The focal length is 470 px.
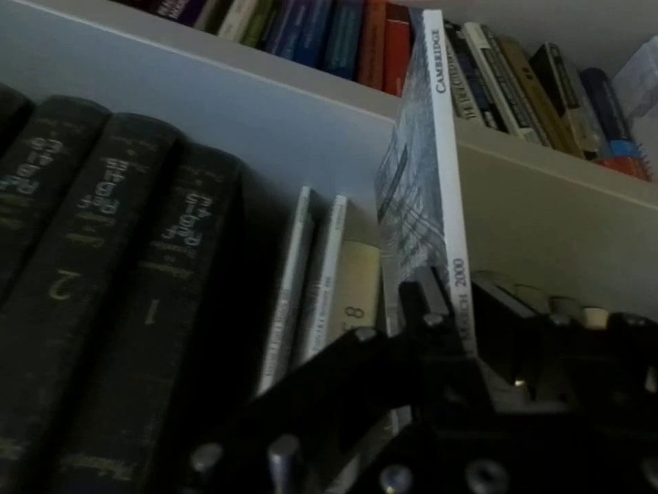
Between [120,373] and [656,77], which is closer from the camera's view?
[120,373]

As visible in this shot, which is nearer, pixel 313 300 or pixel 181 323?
pixel 181 323

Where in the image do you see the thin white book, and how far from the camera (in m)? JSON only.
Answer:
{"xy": [448, 172], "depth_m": 0.147}

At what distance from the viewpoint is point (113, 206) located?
0.29 m

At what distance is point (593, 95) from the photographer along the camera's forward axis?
0.61 metres

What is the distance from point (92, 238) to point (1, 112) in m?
0.12

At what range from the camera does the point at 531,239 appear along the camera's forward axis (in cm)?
35.6

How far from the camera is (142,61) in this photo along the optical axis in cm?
28.6

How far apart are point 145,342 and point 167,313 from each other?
1.9 centimetres

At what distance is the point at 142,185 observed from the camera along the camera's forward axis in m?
0.30

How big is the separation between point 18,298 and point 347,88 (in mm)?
215

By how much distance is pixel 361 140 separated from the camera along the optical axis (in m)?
0.30

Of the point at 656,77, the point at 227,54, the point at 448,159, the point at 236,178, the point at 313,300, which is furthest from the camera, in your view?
the point at 656,77

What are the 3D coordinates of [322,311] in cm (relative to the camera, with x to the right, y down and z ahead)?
(-0.4, 4.1, 30.1)

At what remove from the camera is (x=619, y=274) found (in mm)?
371

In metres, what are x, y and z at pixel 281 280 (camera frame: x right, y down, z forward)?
(-0.031, 0.023, 0.319)

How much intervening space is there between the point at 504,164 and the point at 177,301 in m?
0.22

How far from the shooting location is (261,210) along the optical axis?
0.39 metres

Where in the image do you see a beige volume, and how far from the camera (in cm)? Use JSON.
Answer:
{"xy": [356, 282], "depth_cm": 38.3}
